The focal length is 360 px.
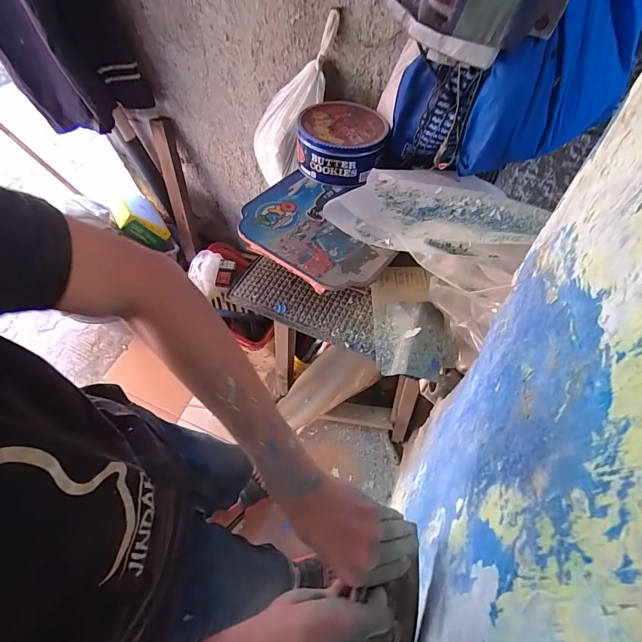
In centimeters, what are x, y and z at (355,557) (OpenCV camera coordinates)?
(2.8, 19.6, 29.9)

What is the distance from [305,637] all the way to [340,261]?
0.51 meters

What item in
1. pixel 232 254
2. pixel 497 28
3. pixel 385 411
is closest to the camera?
pixel 497 28

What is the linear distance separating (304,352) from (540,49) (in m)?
0.93

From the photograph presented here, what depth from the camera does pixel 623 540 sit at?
0.12 meters

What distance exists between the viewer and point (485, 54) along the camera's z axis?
54.1 centimetres

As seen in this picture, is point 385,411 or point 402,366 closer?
point 402,366

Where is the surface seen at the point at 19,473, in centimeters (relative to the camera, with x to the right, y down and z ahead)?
(-19.1, 9.7, 22.9)

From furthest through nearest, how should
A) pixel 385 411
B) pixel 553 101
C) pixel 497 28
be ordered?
pixel 385 411, pixel 553 101, pixel 497 28

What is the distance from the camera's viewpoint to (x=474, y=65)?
563mm

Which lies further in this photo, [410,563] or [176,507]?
[176,507]

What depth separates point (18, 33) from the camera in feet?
2.92

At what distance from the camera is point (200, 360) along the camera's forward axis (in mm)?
296

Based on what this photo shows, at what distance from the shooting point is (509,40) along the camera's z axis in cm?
52.5

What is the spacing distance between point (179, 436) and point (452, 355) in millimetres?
482

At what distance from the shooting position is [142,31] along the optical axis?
975mm

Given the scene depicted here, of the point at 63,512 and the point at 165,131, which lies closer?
the point at 63,512

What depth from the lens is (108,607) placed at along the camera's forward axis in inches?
10.63

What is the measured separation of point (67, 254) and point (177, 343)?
9.7cm

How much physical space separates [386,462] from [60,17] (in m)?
1.53

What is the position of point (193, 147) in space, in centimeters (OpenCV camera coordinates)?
(-43.2, -58.8, 122.4)

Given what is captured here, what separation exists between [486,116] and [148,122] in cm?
105.2

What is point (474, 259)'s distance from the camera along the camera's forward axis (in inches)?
17.74
